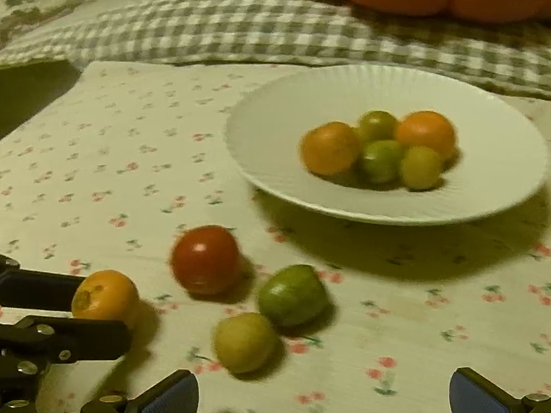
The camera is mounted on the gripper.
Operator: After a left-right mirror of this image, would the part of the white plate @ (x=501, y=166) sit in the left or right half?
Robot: left
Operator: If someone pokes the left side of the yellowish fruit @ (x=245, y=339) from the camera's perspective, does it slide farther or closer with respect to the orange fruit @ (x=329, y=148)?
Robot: closer
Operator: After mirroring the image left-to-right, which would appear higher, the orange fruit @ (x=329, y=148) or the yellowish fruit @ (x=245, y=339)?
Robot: the orange fruit
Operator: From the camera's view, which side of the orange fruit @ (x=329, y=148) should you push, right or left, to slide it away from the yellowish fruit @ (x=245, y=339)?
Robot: left
